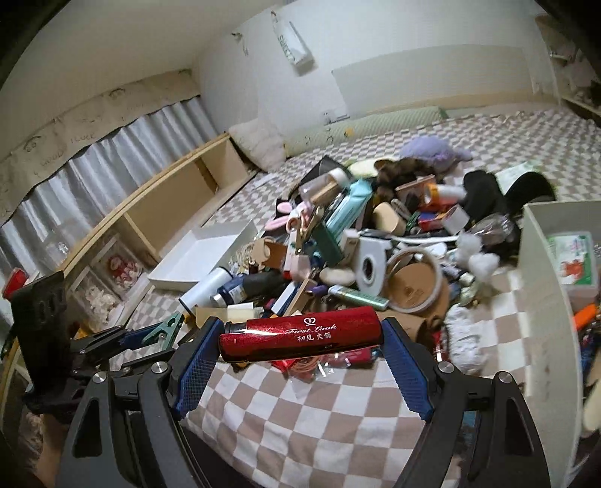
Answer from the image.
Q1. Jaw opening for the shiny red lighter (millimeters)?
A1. 21

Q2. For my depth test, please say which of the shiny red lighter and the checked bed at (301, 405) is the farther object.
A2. checked bed

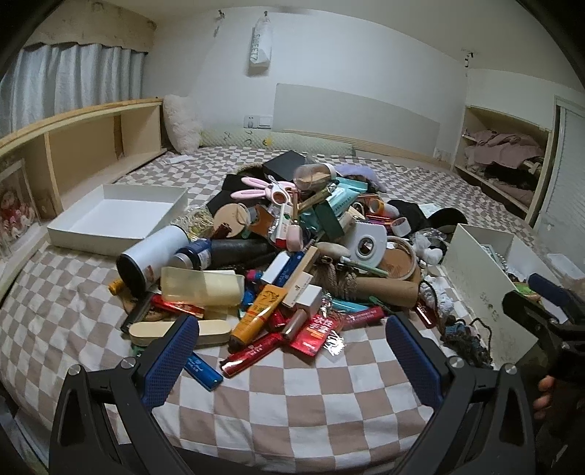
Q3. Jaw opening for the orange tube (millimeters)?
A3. 28

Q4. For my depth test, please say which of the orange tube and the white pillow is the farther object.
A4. white pillow

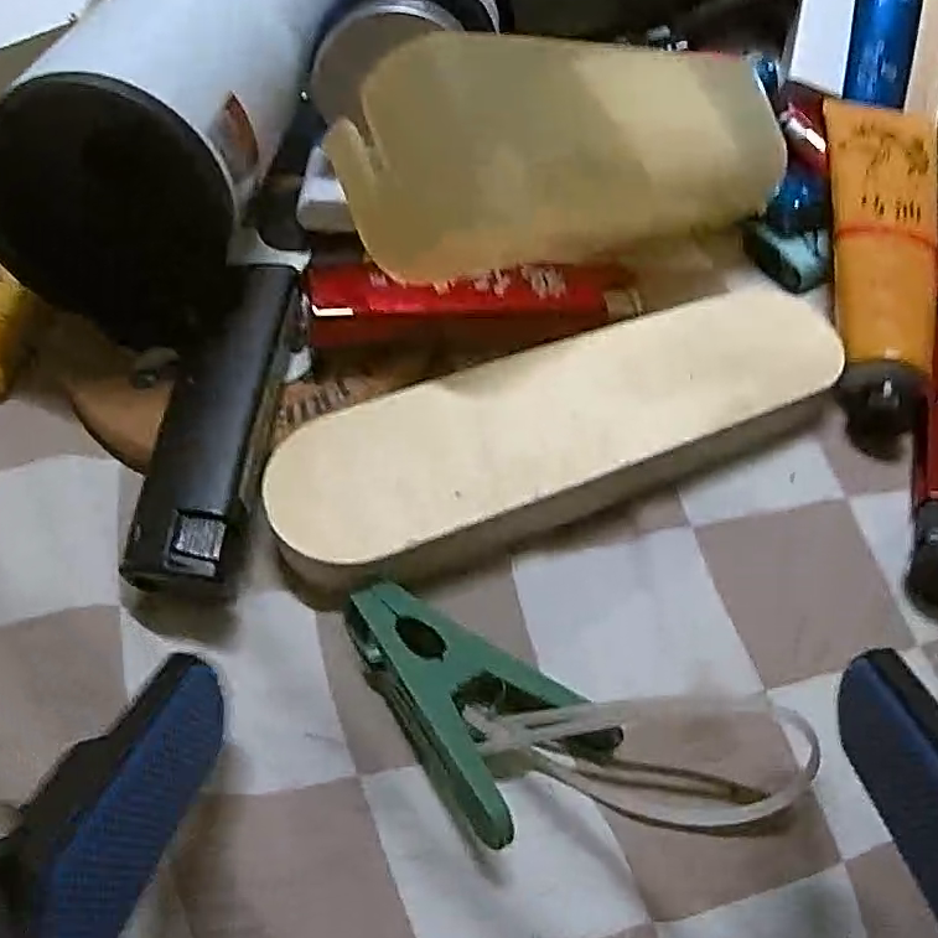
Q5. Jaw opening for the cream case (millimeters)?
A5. 35

